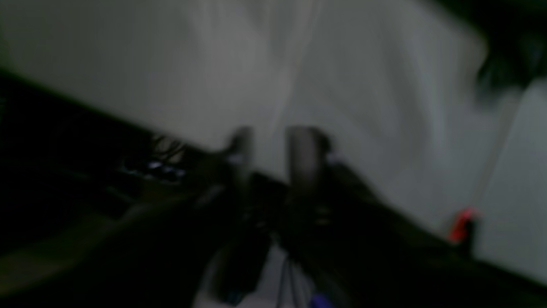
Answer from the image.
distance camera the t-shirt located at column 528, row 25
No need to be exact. 0.26 m
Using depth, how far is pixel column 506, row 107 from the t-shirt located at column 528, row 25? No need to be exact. 0.08 m
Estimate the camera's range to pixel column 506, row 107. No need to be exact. 0.27 m
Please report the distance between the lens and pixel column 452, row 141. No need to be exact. 0.26 m
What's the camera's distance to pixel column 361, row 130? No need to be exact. 0.24 m
